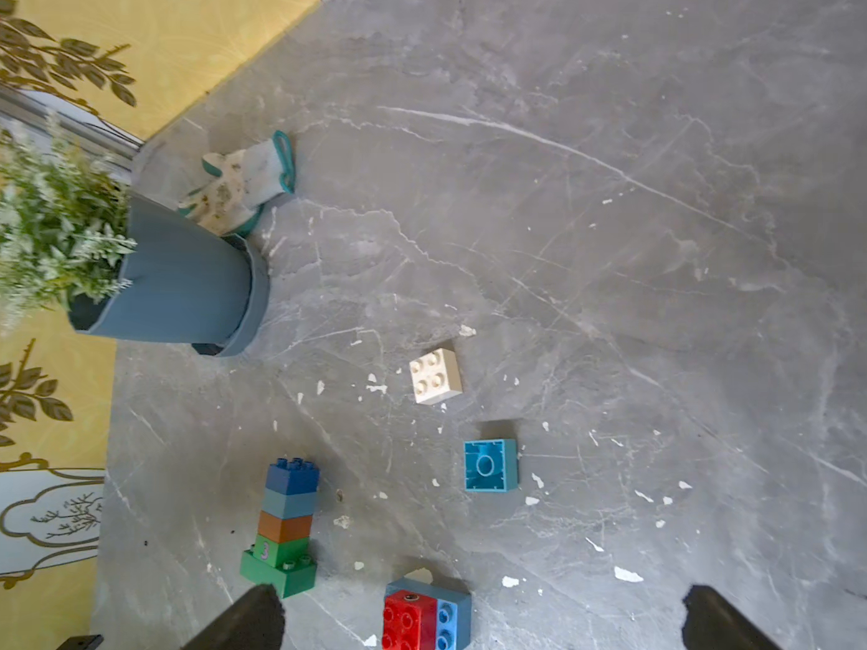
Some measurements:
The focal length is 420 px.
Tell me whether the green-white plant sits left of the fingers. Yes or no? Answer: Yes.
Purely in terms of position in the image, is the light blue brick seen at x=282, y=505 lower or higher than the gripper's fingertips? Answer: Higher.
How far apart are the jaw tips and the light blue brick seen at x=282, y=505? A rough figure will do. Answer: Roughly 13 inches.
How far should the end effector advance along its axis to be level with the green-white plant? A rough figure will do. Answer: Roughly 11 inches.
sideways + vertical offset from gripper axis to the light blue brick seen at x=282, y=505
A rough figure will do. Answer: Left by 7 inches / down by 7 inches.
